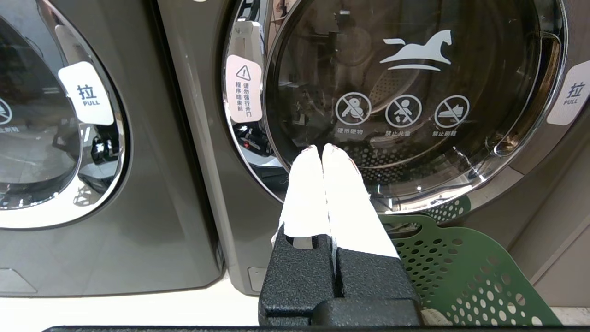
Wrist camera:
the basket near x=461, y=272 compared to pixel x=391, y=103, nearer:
Pixel x=391, y=103.
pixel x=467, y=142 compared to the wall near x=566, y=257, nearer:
Pixel x=467, y=142.
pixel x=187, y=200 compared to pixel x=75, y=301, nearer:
Pixel x=187, y=200.
